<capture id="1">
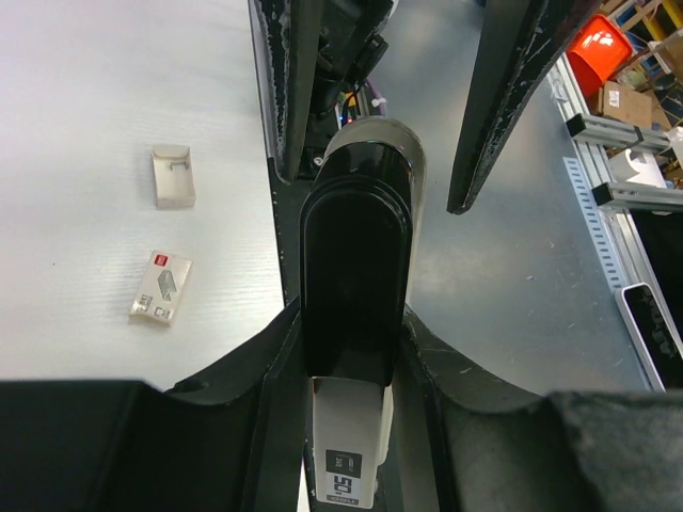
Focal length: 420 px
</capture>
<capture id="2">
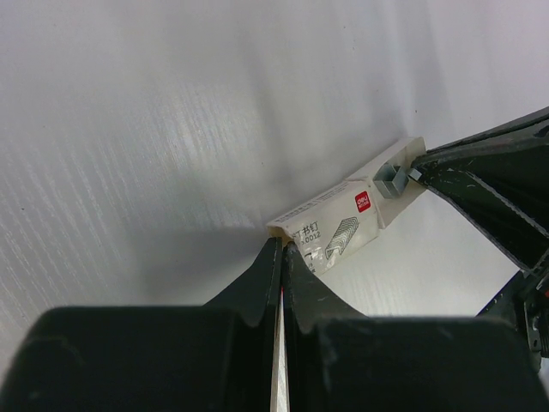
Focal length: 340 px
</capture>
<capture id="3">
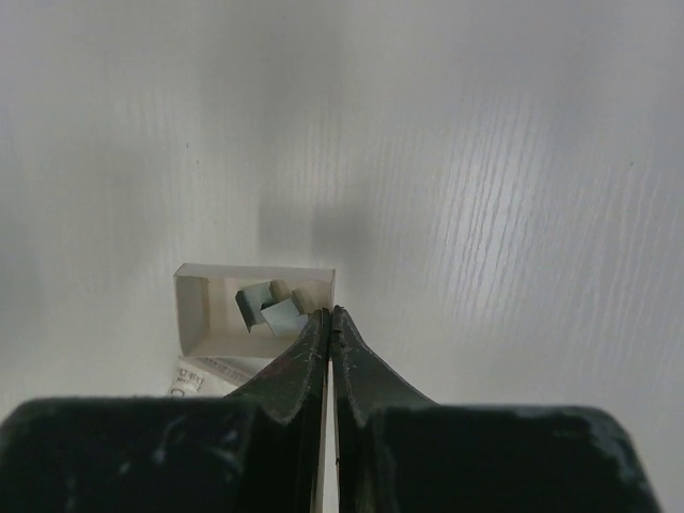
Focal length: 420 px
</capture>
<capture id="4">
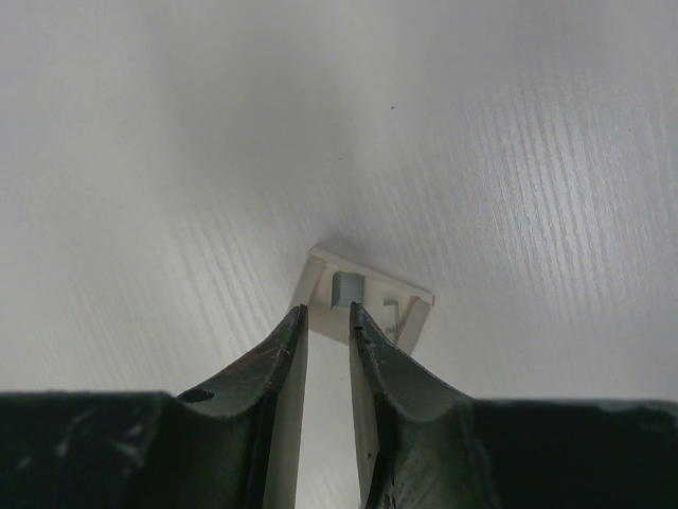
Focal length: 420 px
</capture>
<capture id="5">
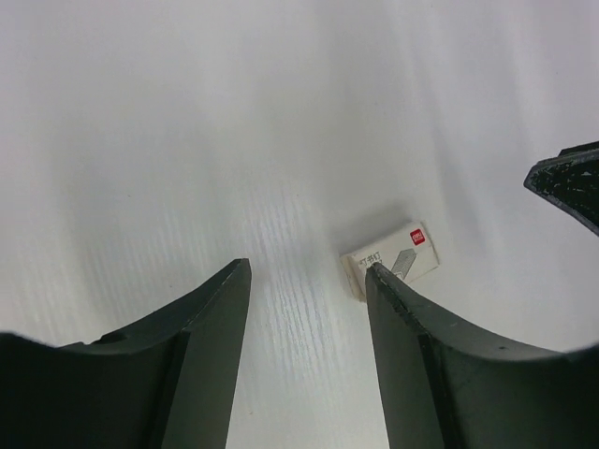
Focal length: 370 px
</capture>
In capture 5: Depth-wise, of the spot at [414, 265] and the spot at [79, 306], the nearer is the spot at [79, 306].
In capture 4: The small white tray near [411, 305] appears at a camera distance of 169 mm.
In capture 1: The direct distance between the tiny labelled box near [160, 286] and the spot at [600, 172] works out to 687 mm.
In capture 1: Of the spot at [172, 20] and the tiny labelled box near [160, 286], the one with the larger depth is the spot at [172, 20].
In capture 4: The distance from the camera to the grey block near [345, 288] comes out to 170 mm.
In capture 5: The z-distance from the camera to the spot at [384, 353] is 115 mm.
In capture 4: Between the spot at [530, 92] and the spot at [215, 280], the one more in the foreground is the spot at [530, 92].
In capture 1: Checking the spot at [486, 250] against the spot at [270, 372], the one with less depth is the spot at [270, 372].
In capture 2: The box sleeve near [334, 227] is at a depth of 148 mm.
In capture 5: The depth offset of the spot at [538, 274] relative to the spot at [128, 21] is 103 mm.
